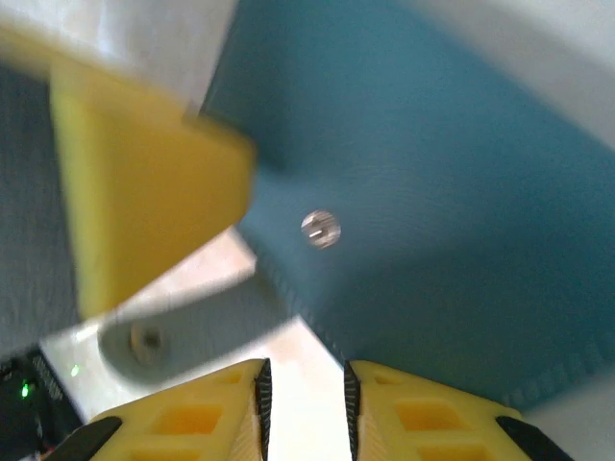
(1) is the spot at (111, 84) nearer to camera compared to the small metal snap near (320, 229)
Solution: Yes
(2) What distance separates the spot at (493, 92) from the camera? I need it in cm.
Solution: About 6.7 cm
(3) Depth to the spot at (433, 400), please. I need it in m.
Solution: About 0.070 m
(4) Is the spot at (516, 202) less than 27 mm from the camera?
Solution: No
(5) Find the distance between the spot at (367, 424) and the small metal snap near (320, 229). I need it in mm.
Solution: About 43 mm
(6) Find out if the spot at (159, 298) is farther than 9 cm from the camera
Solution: Yes
